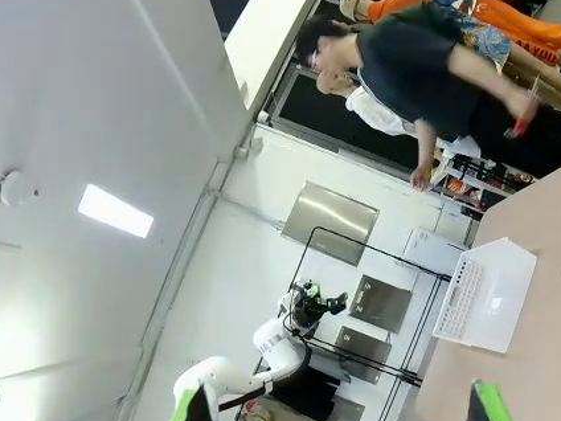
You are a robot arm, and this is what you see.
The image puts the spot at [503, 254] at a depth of 0.82m.
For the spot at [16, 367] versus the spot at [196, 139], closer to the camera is the spot at [16, 367].
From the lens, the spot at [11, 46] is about 1.52m away.
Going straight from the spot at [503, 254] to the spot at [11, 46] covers 1.72m.
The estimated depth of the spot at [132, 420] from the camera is 3.94m.
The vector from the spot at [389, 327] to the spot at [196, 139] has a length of 2.35m.
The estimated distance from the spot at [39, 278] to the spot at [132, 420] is 2.35m.
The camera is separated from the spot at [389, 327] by 4.17m.
